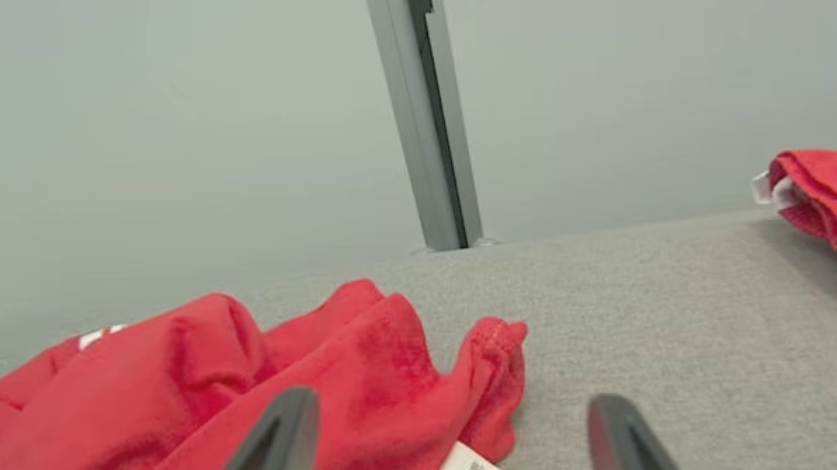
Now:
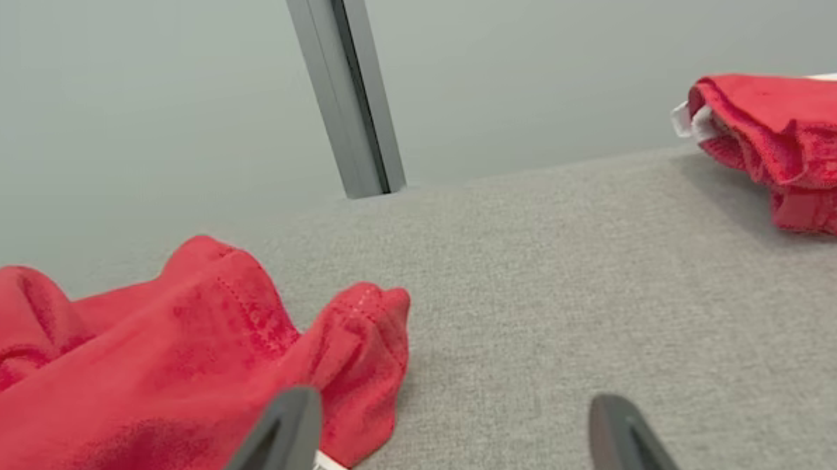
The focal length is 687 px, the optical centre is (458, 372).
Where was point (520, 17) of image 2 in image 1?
[600, 86]
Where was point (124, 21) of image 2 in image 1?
[237, 85]
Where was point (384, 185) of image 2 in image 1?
[462, 241]
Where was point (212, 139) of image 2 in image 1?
[308, 191]
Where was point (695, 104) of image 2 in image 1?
[776, 175]
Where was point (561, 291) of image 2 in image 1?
[654, 343]
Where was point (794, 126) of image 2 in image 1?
out of view
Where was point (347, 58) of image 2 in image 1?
[436, 120]
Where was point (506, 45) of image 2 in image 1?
[585, 111]
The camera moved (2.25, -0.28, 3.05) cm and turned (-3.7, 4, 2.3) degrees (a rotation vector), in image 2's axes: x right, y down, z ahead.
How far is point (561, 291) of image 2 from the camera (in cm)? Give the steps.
In image 1: (654, 343)
Lens distortion: small
Corrected for the turn = (654, 343) rotated by (3.7, -4, -2.3) degrees = (602, 292)
Shift in x = 602 - 561 = 41 px
Pixels from centre = 602 - 458 = 144 px
Depth = (focal length * move right - pixels from centre * move ahead) / shift = (687 * 2.25 - 144 * 3.05) / 41 = (1545.75 - 439.2) / 41 = 1106.55 / 41 = 27.0 cm
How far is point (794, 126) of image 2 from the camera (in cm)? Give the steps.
In image 1: out of view, so can't triangulate
Depth ~ 24.0 cm
